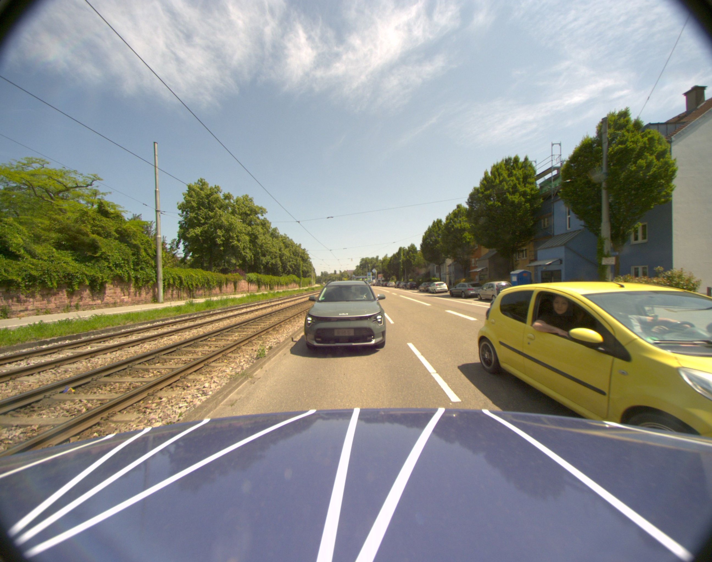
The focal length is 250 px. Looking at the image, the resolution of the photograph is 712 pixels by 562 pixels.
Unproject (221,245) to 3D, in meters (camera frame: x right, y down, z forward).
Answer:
(-17.49, -4.87, 32.11)

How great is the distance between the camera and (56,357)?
6273 millimetres

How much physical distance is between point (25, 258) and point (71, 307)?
9.44 feet

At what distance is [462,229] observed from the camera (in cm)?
3434

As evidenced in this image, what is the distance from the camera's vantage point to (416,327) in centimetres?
863

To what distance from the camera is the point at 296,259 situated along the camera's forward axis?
7926 centimetres

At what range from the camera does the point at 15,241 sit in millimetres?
10834

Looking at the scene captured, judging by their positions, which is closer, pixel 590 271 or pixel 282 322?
pixel 282 322

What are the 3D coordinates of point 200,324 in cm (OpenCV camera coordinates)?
(-714, 185, 1134)

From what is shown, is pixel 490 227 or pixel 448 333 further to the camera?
pixel 490 227

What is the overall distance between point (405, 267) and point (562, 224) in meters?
45.0

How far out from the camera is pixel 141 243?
17.2 m

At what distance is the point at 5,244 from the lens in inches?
414

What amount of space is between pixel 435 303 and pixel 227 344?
45.6ft

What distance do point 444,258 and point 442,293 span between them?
14.1m

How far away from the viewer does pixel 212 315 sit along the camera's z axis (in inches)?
506

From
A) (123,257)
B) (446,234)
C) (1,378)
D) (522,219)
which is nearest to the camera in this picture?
(1,378)

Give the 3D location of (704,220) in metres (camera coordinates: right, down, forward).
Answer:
(19.74, -3.60, 14.24)

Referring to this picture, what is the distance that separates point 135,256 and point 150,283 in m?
2.19

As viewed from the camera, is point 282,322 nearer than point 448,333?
No

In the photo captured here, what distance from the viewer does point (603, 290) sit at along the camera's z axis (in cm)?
1432

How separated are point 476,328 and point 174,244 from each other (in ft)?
128

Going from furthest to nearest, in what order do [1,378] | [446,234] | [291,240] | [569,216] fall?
1. [291,240]
2. [446,234]
3. [569,216]
4. [1,378]
